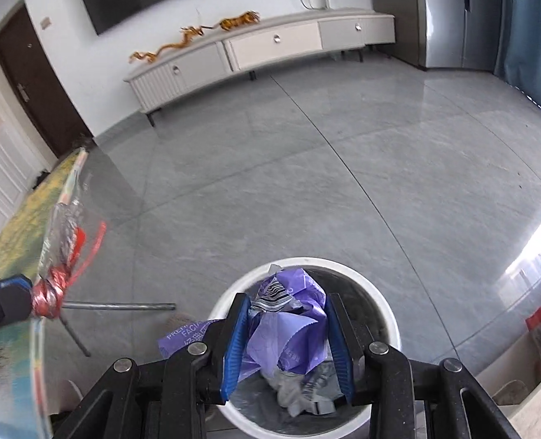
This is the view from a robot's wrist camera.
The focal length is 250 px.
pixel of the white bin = (388, 322)
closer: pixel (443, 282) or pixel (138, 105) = Pixel (443, 282)
